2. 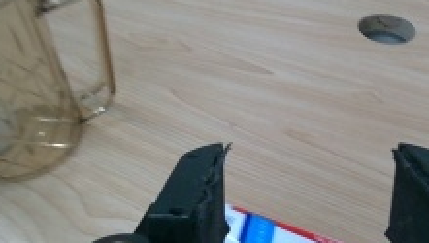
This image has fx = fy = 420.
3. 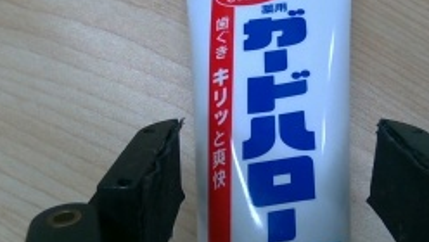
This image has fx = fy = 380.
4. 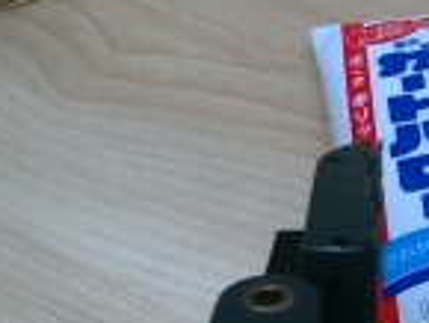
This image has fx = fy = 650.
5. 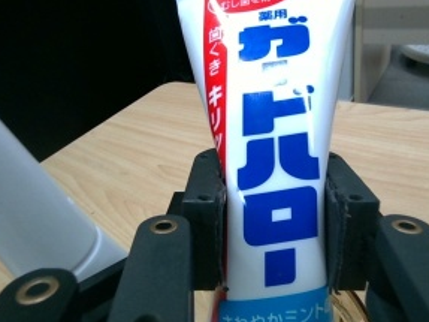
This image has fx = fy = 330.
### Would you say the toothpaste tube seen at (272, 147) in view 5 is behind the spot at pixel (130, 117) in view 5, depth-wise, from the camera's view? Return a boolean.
False

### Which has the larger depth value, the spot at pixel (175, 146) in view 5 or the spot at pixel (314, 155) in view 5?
The spot at pixel (175, 146) in view 5

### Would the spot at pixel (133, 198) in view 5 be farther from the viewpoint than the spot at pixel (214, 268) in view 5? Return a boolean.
True

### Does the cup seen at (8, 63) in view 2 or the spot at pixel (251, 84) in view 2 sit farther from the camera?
The spot at pixel (251, 84) in view 2

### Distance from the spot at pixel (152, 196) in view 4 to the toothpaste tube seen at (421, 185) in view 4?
Approximately 9.2 centimetres

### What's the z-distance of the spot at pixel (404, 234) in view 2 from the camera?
Approximately 8.8 centimetres

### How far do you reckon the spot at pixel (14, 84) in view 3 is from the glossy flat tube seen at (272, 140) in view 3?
Approximately 10.1 centimetres

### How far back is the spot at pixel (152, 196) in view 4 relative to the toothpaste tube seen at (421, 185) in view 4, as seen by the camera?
Approximately 5.9 centimetres

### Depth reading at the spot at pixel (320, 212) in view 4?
Approximately 8.3 centimetres

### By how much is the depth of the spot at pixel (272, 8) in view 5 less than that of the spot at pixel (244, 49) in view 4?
16.1 centimetres

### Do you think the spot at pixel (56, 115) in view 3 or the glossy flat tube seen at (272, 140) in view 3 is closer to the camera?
The glossy flat tube seen at (272, 140) in view 3

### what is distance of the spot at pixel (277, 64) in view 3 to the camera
Approximately 11.1 centimetres

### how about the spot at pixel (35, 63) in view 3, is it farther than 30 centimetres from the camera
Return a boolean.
False

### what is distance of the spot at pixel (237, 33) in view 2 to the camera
Approximately 36.7 centimetres

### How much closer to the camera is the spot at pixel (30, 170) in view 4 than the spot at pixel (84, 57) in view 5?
104.4 centimetres

